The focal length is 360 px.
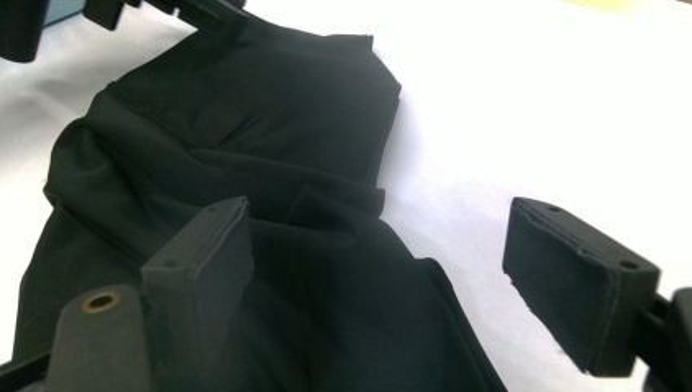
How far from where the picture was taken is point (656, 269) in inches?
2.52

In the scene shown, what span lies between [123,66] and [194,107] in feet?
0.312

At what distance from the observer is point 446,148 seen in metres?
0.197

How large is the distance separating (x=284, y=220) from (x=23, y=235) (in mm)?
133

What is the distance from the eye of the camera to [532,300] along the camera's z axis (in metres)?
0.086

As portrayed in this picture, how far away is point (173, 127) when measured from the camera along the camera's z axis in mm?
197

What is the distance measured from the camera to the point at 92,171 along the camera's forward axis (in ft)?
0.593

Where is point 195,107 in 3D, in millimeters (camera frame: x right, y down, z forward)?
(-88, -52, 207)

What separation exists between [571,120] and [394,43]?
12.7 cm

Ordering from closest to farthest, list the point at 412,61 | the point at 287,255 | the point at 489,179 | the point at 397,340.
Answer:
the point at 397,340 → the point at 287,255 → the point at 489,179 → the point at 412,61

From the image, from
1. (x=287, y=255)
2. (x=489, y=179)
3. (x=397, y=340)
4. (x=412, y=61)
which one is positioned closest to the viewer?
(x=397, y=340)

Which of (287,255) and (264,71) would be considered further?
(264,71)

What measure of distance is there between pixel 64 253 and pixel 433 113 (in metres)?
0.200

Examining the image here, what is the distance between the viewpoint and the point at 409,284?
13.0cm

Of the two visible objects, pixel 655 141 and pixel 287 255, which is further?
pixel 655 141

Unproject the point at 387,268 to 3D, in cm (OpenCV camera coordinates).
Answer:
(1.6, 2.7, 13.6)

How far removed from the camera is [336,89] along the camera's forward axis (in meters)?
0.209

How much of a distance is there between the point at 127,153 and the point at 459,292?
18.0 centimetres

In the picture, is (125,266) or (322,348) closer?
(322,348)

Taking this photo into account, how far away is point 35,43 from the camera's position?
0.221 metres

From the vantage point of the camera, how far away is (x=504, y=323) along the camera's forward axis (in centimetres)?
14.3

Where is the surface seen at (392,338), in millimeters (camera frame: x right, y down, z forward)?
(15, 46, 115)

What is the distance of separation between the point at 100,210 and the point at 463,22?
26.8cm
